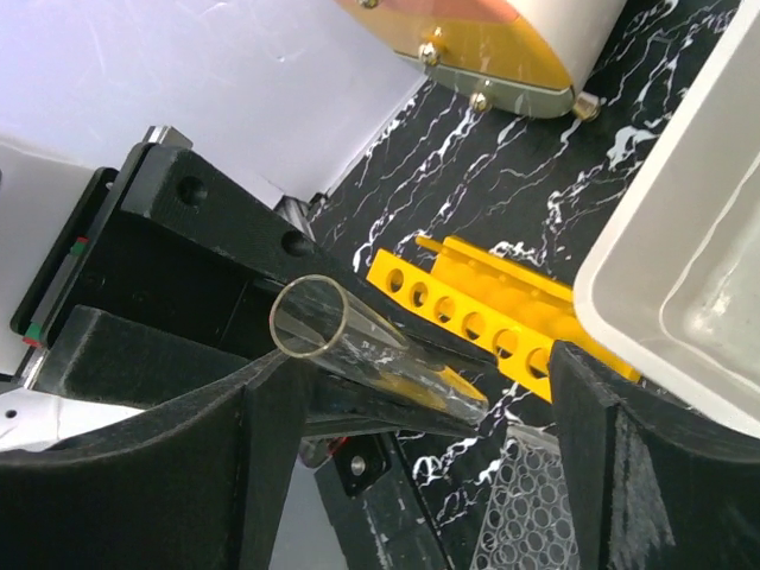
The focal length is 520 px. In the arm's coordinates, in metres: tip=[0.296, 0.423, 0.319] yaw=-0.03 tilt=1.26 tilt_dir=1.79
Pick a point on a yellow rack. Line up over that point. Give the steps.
Yellow rack: at (485, 309)
Where the gripper would land: (688, 408)
Offset right in the picture ≈ -0.113 m
Offset up in the picture ≈ 0.075 m
Picture right, in the arm's axes = (cos(yaw), sin(yaw)) = (cos(-0.03), sin(-0.03)) = (1.000, -0.030)
Picture up, in the arm's axes = (-sin(yaw), cos(yaw)) = (0.030, 1.000)
Move = offset right × picture right + offset up × picture up = -0.113 × (1.000, -0.030) + 0.075 × (0.030, 1.000) = (-0.111, 0.078) m
Goal = tip + move = (0.296, 0.423) + (-0.111, 0.078) = (0.185, 0.501) m
Distance to move = √((-0.111)² + 0.078²) = 0.136 m
Lined up before the move (within 0.02 m)? 0.136 ≥ 0.02, so no
